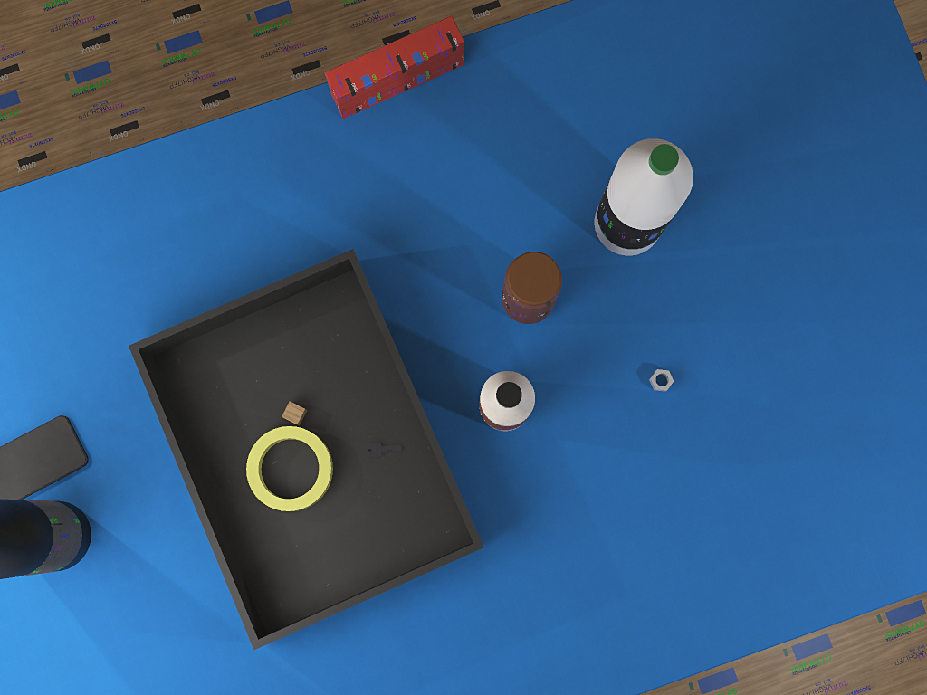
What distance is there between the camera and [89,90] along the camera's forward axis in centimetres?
260.2

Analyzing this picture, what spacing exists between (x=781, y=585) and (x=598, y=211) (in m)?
0.523

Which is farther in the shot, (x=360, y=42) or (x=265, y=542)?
(x=360, y=42)

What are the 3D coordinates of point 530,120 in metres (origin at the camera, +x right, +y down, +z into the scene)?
(0.087, -0.298, 1.720)

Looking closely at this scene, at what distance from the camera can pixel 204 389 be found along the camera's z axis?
5.485 ft

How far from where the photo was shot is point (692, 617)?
163.9 cm

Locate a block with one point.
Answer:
(294,414)

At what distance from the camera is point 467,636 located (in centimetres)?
163.6

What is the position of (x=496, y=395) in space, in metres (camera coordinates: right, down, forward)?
(0.038, 0.056, 1.523)

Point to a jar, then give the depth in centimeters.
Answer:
(531, 287), 154.0 centimeters

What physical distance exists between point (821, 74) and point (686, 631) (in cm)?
74.6

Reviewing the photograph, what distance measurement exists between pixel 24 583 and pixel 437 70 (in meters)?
0.837

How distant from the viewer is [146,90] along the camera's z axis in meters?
2.602

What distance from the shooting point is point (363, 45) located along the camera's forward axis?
8.578 ft

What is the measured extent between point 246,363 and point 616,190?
531 millimetres

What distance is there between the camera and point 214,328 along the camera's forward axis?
167.7 cm

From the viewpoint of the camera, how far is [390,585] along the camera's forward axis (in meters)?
1.570
